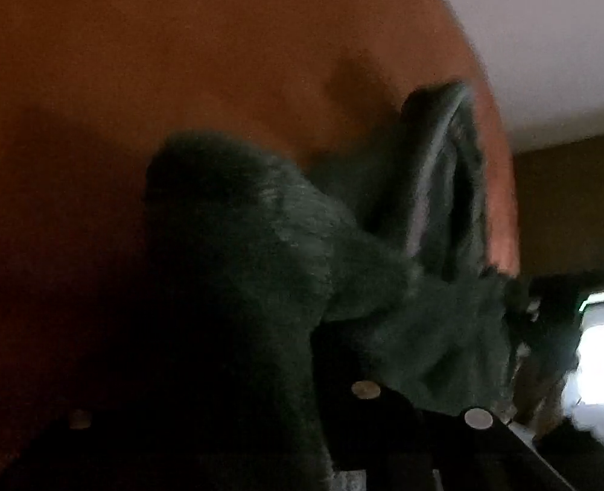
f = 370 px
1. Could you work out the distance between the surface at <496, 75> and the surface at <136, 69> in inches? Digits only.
55.3
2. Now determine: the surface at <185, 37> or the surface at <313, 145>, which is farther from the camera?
surface at <313, 145>
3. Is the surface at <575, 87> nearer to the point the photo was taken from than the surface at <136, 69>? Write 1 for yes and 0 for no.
0
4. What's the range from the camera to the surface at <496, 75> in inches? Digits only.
45.3
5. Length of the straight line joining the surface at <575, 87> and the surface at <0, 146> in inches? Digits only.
64.2
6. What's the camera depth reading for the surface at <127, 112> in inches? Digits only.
5.4
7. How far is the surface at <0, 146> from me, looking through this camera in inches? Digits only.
3.7
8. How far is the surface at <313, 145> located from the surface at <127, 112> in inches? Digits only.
5.0
